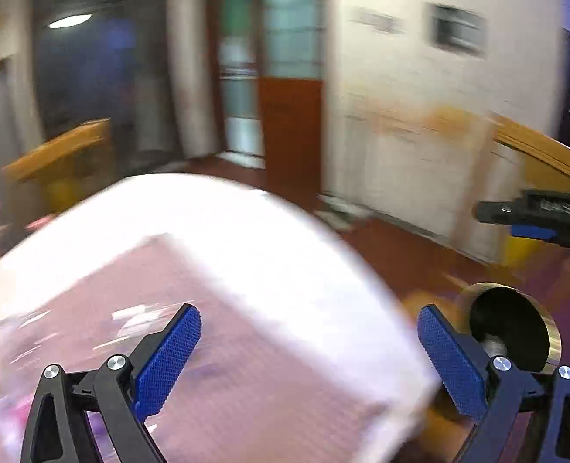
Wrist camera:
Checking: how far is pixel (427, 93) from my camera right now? Approximately 3.8 feet.
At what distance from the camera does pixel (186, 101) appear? Approximately 8.1 feet.
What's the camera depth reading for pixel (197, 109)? Approximately 8.5 feet.
